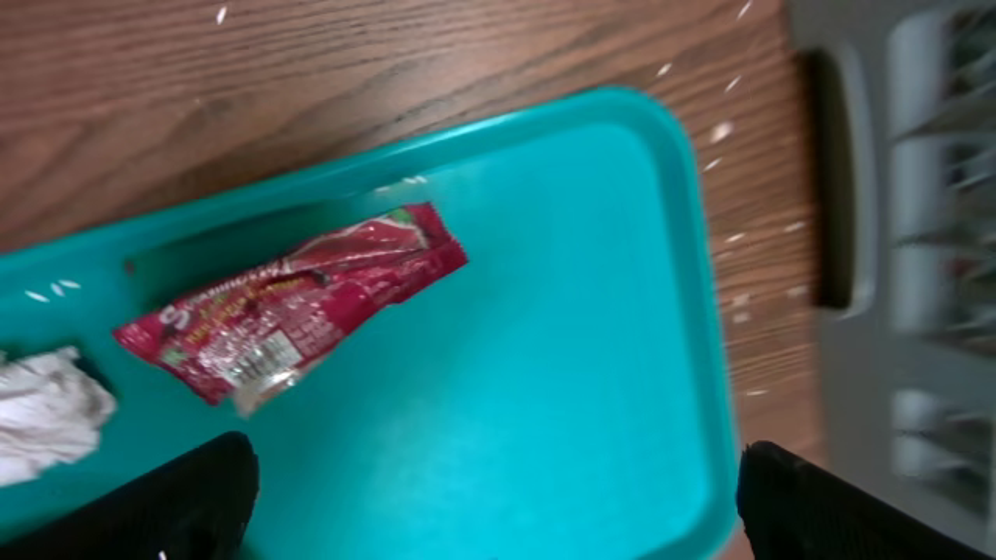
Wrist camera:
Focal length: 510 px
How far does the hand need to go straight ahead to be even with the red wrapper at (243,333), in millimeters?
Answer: The along-axis distance from the fingertips to the red wrapper at (243,333) works out to 111 millimeters.
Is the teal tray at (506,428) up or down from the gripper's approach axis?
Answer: In the tool frame, the vertical direction toward the teal tray at (506,428) is down.
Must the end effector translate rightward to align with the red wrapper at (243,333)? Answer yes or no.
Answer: No
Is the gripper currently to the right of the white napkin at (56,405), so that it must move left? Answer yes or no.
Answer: Yes
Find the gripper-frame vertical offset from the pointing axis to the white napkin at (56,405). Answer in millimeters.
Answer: The up/down move of the end effector in its own frame that lines it up with the white napkin at (56,405) is 58 millimeters down.
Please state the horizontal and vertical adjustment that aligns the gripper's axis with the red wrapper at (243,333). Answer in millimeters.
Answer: To center the red wrapper at (243,333) on the tool axis, the gripper moves 108 millimeters left and 42 millimeters down.
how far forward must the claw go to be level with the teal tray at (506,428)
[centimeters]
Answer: The approach depth from the fingertips to the teal tray at (506,428) is about 14.5 centimeters.
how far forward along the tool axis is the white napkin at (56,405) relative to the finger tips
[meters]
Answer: Depth-wise, along the approach, the white napkin at (56,405) lies in front of the fingers by 0.084 meters.
